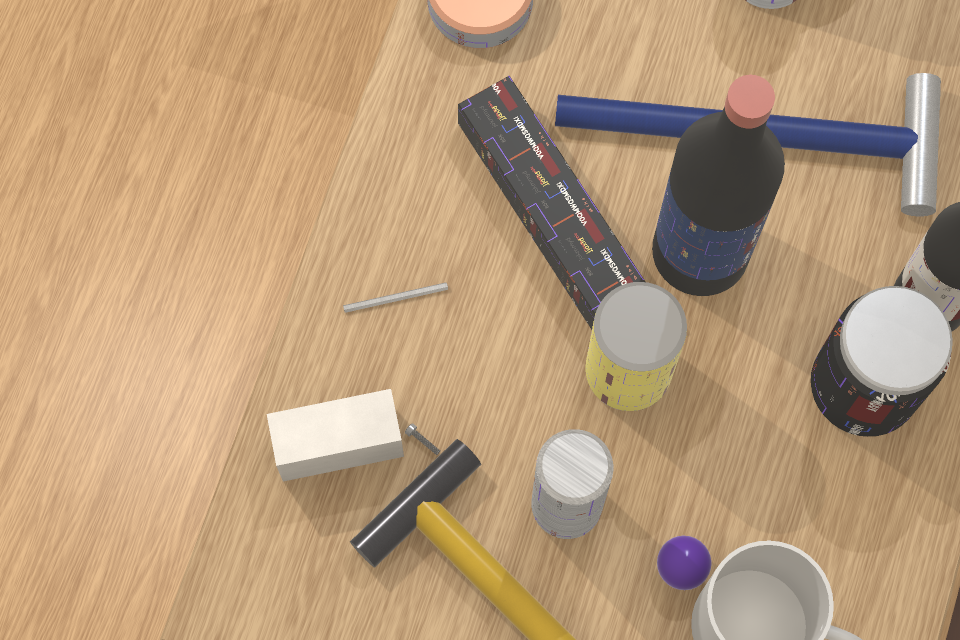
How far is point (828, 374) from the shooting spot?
57.89 inches

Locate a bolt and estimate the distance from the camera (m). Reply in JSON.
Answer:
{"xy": [422, 439], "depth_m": 1.524}

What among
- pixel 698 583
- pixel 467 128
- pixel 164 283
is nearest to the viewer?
pixel 698 583

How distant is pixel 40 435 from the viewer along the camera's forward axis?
2.322 meters

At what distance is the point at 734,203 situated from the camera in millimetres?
1378

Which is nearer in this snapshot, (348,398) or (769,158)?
(769,158)

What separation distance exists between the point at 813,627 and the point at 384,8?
1244 millimetres

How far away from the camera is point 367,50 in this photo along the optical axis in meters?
2.462

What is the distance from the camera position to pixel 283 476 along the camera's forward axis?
59.31 inches

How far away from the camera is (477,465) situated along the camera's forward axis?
1.508 meters

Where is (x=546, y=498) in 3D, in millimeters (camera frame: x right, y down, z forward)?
(46, 124, 1404)

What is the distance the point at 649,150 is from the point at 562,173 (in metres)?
0.089

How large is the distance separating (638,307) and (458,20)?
1.002 ft

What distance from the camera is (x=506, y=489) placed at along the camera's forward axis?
152.0cm

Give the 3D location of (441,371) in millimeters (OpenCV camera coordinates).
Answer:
(-29, 39, 1547)

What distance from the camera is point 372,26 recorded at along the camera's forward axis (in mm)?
2471

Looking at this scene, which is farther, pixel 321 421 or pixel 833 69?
pixel 833 69

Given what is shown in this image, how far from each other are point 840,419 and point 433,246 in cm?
33.8

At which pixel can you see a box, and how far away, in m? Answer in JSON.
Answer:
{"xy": [546, 195], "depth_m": 1.544}
